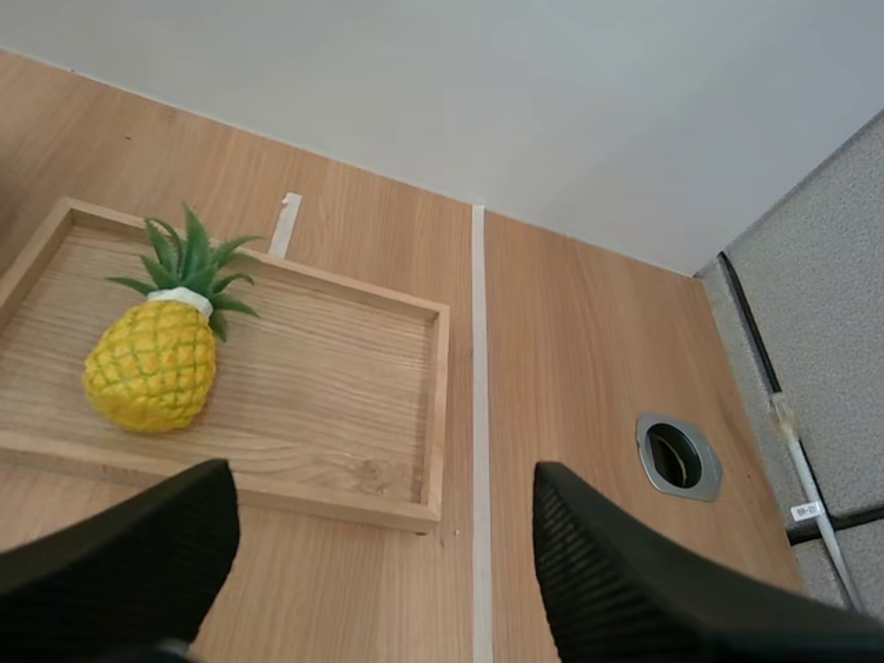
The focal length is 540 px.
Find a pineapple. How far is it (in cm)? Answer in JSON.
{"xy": [148, 373], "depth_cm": 24.9}
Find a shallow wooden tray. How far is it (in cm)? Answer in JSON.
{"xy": [323, 413], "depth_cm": 33.2}
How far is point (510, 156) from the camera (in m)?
0.470
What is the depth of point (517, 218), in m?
0.525
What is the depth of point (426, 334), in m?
0.394
